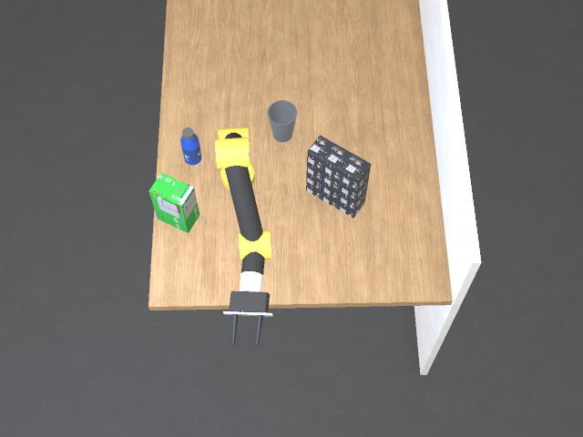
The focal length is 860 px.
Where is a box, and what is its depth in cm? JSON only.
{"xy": [337, 176], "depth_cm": 213.2}
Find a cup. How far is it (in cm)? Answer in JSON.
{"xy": [282, 119], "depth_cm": 237.5}
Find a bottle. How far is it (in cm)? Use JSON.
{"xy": [190, 147], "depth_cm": 226.0}
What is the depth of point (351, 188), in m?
2.139
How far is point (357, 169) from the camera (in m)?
2.096
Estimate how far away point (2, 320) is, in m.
2.785
